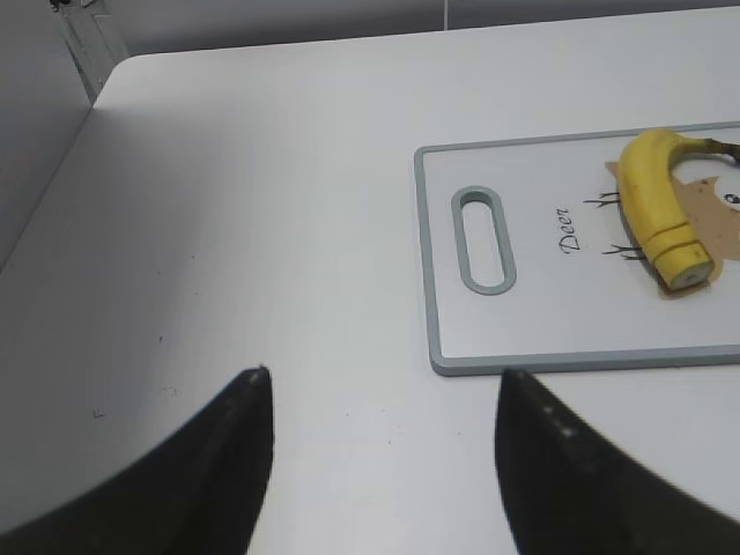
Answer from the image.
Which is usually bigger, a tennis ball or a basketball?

A basketball is usually bigger than a tennis ball.

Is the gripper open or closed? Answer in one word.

Open

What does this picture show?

A yellow banana lies on a white board with a grey border and the word "Deer" on it, on a plain white surface, with two dark gripper fingers at the bottom edge.

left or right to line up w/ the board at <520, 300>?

right

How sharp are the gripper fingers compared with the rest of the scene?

The fingers are blurry, while the rest of the scene is fairly sharp.

